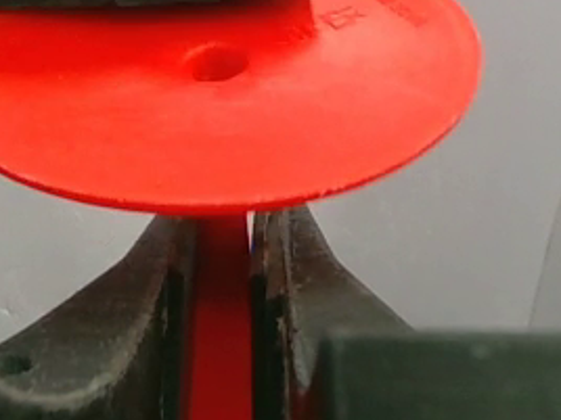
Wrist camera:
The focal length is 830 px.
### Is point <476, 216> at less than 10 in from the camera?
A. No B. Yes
A.

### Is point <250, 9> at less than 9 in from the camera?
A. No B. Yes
B.

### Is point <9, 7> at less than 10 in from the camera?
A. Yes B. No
A.

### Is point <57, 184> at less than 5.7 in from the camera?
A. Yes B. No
A.

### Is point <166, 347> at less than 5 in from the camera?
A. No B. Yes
B.

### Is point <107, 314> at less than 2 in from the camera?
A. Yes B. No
B.

